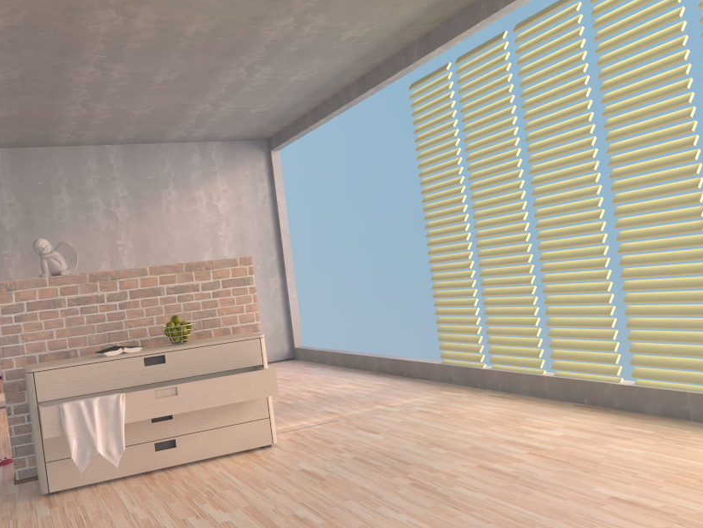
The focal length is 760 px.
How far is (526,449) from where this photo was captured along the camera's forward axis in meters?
3.36

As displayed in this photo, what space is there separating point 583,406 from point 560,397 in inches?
9.4

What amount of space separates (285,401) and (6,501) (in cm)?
230

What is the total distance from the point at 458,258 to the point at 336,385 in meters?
1.58

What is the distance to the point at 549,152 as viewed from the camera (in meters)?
4.31

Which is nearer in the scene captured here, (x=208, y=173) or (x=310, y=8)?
(x=310, y=8)

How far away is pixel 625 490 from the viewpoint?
264 cm

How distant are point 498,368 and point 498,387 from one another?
13 centimetres

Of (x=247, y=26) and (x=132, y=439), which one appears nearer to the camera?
(x=132, y=439)

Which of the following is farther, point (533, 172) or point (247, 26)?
point (247, 26)

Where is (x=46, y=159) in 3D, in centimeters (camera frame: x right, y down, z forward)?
(-300, -103, 755)

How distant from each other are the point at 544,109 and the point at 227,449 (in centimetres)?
257

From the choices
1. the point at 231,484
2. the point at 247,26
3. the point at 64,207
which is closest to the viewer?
the point at 231,484

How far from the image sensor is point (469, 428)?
3933 mm

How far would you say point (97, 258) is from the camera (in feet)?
25.2

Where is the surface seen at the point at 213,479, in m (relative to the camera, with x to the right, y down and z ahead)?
(-0.65, 1.01, 3.53)

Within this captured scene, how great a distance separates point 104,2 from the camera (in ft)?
13.5

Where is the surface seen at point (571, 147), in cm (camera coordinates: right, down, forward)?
(120, -63, 412)

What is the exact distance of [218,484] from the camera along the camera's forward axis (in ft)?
11.3

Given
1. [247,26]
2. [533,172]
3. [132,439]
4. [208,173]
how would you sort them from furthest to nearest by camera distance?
[208,173], [247,26], [533,172], [132,439]

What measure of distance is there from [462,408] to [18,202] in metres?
5.07

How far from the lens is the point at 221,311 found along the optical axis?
4.45m

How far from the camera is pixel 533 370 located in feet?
15.2
